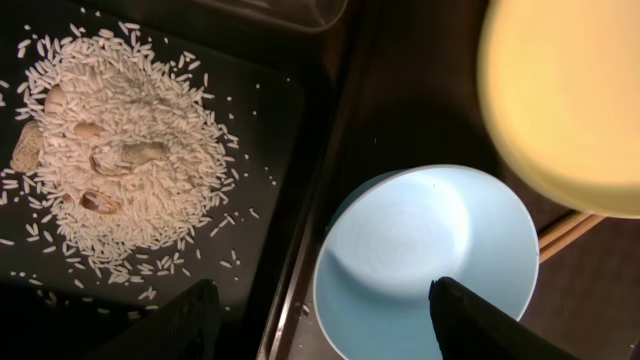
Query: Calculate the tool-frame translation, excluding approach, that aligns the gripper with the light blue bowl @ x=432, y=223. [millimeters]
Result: 70 right, 42 down
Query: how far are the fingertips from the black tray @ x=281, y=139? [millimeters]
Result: 107
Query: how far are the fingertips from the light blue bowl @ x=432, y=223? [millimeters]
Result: 130
